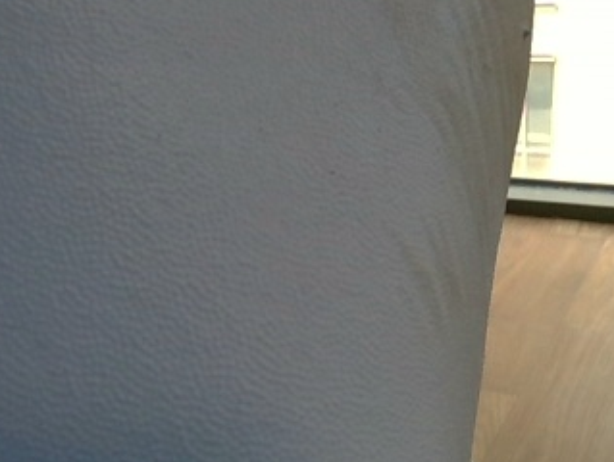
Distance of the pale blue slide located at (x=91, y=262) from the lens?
61mm

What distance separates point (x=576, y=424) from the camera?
846mm

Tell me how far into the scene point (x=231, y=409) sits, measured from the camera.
60mm

